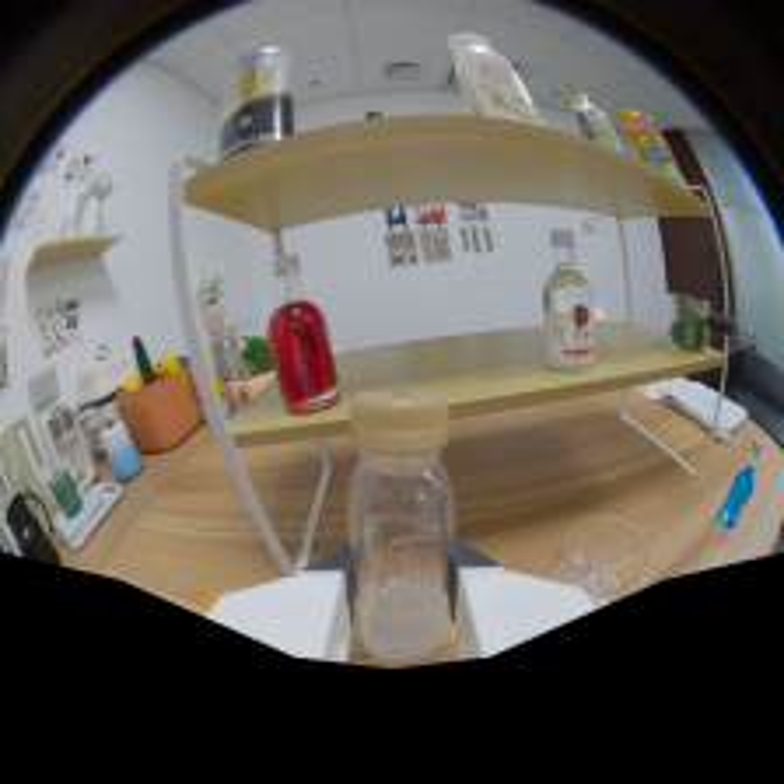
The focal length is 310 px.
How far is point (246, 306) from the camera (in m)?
1.74
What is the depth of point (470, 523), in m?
0.28
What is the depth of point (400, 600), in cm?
9.3
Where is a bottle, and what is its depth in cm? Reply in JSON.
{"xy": [299, 348], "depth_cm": 17.3}
